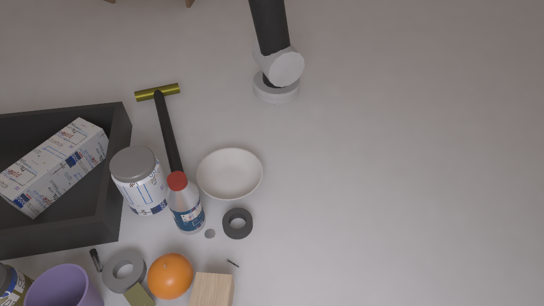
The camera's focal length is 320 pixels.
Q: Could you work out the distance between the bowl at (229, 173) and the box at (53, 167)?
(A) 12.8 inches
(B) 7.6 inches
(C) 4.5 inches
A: A
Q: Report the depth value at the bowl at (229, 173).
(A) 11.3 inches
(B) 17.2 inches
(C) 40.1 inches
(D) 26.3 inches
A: D
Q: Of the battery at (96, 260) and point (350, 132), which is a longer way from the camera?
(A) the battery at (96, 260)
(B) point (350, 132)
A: B
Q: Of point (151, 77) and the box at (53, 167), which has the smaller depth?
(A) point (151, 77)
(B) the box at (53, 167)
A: B
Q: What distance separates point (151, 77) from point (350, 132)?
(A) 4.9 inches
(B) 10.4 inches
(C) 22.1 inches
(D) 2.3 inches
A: C
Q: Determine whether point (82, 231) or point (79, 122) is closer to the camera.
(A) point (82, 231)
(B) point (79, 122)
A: A
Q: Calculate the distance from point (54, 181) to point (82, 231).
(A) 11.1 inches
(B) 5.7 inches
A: B
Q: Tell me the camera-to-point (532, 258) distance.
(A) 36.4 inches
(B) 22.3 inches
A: B
